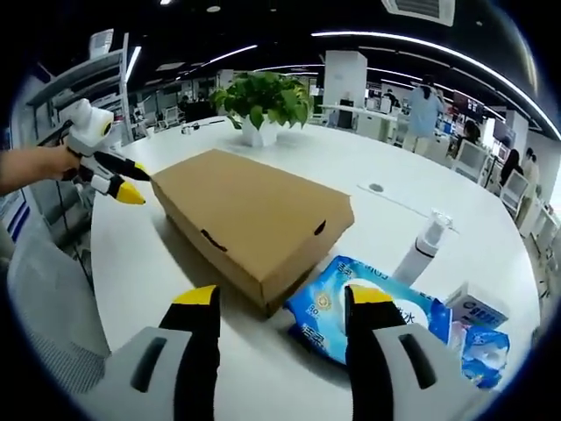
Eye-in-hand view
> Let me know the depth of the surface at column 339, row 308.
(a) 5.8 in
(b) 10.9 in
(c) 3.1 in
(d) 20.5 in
(a)
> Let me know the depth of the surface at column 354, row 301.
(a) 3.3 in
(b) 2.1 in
(a)
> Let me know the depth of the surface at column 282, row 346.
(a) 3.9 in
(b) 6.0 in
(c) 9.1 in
(b)
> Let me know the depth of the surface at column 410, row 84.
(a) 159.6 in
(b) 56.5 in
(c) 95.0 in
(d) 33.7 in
(a)
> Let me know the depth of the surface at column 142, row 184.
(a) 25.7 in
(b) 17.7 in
(b)
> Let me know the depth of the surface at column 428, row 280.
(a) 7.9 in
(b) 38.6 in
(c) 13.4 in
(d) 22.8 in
(a)
